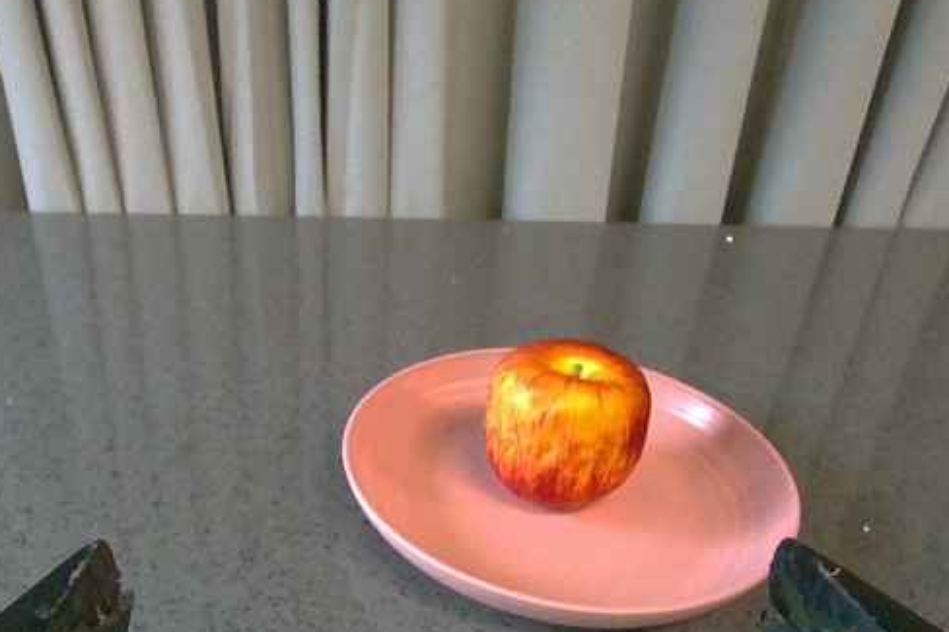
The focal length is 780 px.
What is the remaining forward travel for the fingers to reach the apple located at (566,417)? 18.3 cm in the pointing direction.
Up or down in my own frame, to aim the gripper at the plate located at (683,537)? You'd move down.
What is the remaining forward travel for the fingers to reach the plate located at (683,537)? 17.4 cm in the pointing direction.
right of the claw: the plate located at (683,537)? yep
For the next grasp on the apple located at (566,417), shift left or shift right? right
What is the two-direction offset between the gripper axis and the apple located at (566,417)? Shift 7.3 cm right and 9.4 cm down.
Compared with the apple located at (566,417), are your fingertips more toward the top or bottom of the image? The fingertips are nearer the bottom of the image than the apple located at (566,417).
